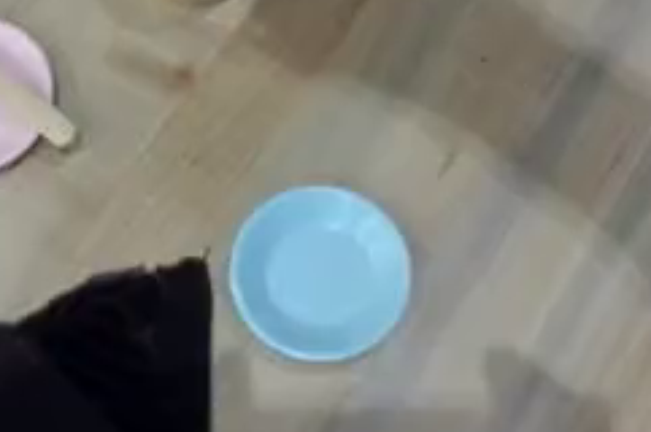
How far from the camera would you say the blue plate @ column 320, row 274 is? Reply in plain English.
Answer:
The blue plate @ column 320, row 274 is at a depth of 43.7 centimetres.
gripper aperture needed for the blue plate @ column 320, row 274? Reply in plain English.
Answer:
The span of the blue plate @ column 320, row 274 from edge to edge is 7.8 centimetres.
